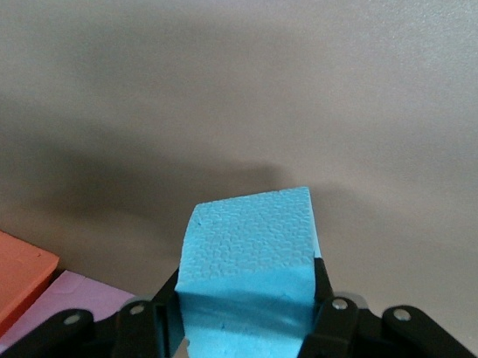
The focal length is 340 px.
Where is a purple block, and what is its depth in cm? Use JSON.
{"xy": [73, 290], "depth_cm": 23.3}
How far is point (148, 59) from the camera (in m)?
0.18
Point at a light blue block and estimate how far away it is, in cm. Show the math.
Pixel: (246, 285)
Opposite edges: (179, 272), (314, 272)
Apparent size = 314 − 179 = 135 px
Real size ≈ 4.9 cm
Distance = focal length × real size / apparent size = 340 × 4.9 / 135 = 12.3 cm
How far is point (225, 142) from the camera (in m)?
0.20
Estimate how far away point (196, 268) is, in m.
0.12
